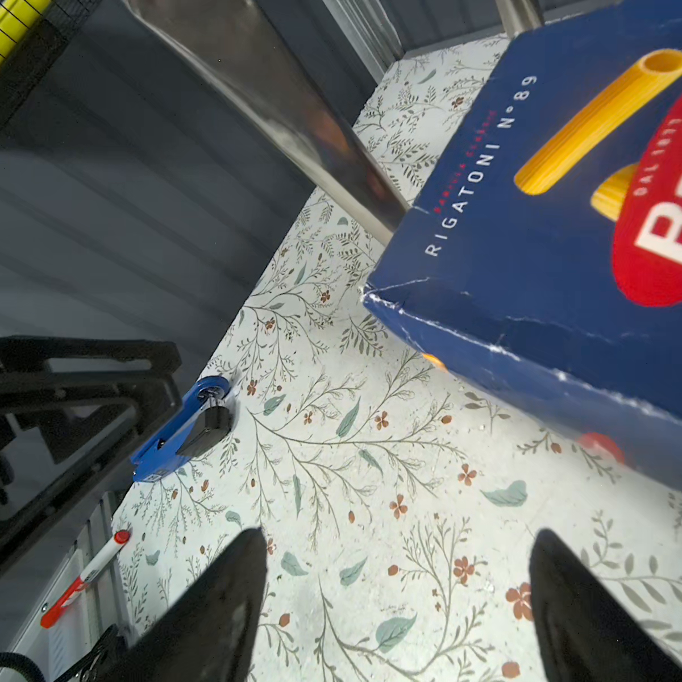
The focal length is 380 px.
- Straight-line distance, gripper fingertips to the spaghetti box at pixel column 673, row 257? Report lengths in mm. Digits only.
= 98
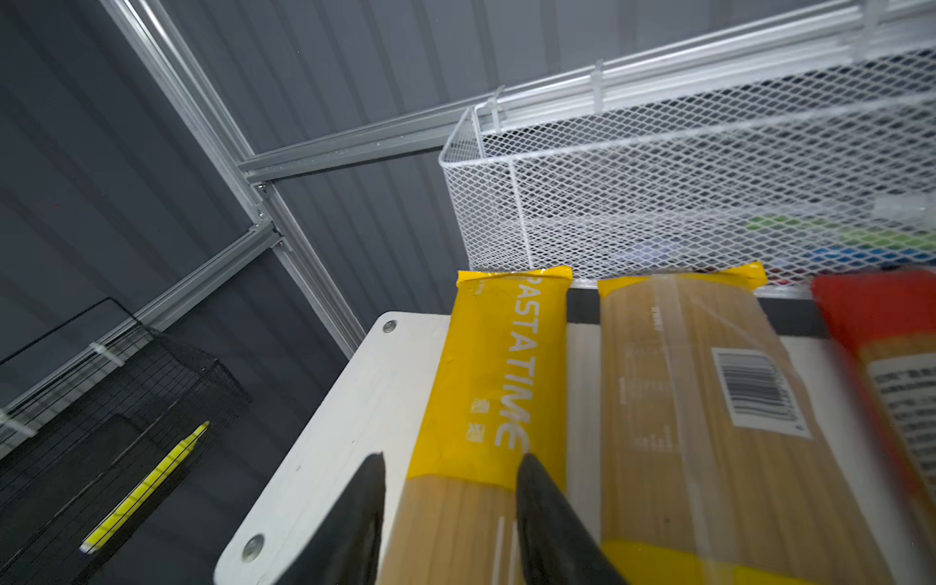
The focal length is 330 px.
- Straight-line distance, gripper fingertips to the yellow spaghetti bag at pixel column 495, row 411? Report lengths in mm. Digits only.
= 76
